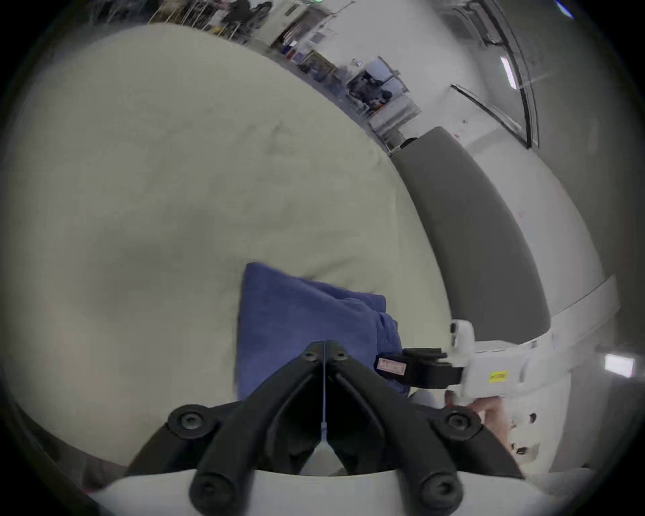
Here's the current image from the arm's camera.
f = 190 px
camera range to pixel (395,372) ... 23.0cm.
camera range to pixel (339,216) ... 36.9cm.
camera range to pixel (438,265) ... 88.8cm.
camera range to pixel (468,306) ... 71.9cm.
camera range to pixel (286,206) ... 27.6cm.
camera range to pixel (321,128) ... 53.4cm.
